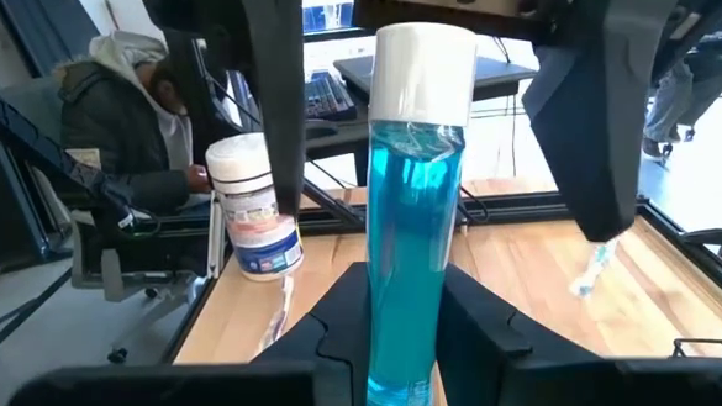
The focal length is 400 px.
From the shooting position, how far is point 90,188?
0.70 metres

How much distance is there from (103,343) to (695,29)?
204.8cm

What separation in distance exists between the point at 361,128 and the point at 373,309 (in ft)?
3.19

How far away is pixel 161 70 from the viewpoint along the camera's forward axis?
1.18 meters

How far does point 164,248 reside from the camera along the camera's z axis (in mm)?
789

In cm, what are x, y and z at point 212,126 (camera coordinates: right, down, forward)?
(-23.5, -12.2, 63.9)

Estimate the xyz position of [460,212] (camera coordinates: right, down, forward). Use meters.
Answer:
(0.178, 0.018, 0.710)

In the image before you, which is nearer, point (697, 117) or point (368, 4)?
point (368, 4)

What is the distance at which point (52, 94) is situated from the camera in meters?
1.13

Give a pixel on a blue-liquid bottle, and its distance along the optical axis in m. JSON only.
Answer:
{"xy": [415, 207], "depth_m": 0.084}

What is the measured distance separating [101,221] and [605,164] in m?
0.87

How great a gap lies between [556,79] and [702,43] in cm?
260.0

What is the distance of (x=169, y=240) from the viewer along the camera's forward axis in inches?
30.43

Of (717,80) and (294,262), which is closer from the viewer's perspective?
(294,262)

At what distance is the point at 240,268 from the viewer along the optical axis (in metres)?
0.67

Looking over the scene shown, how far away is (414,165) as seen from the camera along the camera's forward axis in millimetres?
83

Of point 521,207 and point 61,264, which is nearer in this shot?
point 521,207

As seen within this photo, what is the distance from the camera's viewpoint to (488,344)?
6.4 cm
